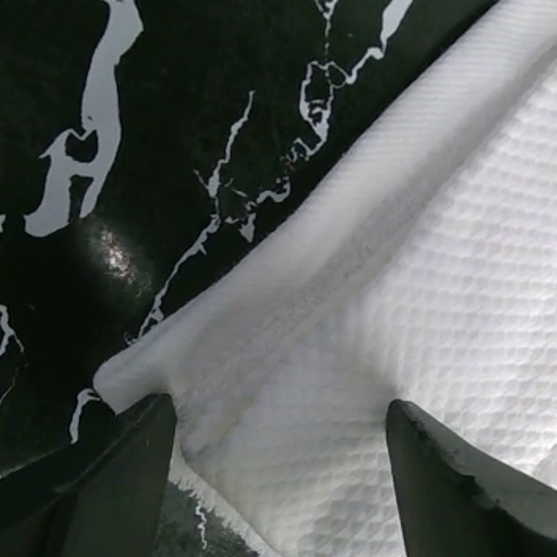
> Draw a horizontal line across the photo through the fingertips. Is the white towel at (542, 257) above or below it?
above
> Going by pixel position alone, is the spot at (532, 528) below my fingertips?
yes
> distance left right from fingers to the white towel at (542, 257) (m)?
right: 0.069 m
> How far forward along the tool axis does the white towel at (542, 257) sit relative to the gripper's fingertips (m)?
0.037 m
